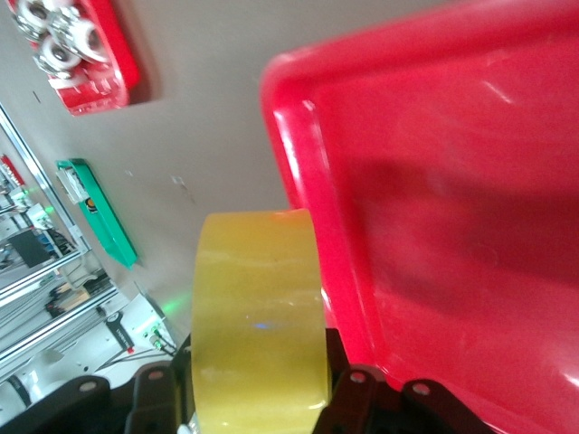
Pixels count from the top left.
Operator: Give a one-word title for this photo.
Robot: Gripping
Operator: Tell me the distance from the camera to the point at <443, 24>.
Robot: 15.3 centimeters
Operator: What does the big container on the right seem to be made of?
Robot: It seems to be made of shiny plastic.
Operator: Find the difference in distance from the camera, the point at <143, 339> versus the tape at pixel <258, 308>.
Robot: 100.0 centimeters
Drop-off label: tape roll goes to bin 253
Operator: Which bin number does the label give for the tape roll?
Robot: The label says bin 253.
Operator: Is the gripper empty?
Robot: No, it's holding something.
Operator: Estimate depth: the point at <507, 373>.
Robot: 24.9 centimeters
